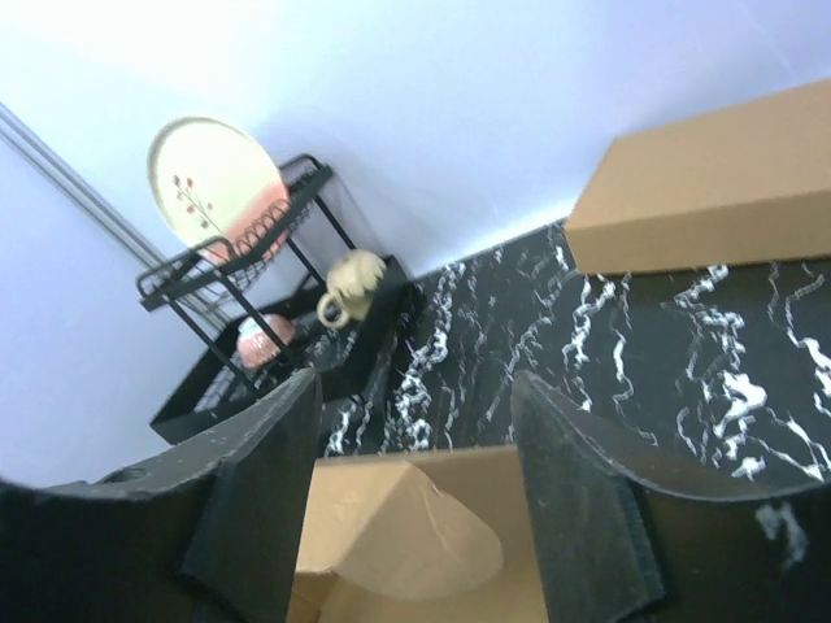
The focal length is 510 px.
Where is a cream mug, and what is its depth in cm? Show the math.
Location: (353, 279)
Edge pixels: (334, 328), (364, 251)
Span in pixels = √((364 − 334)² + (328 − 251)²) = 83 px
Physical span ≈ 13.0 cm
Distance = focal length × physical span / span in pixels = 510 × 13.0 / 83 = 79.9 cm
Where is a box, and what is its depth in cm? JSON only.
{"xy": [729, 184], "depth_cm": 45.3}
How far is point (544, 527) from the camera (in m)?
0.112
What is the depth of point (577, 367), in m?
0.492
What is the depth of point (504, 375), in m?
0.545
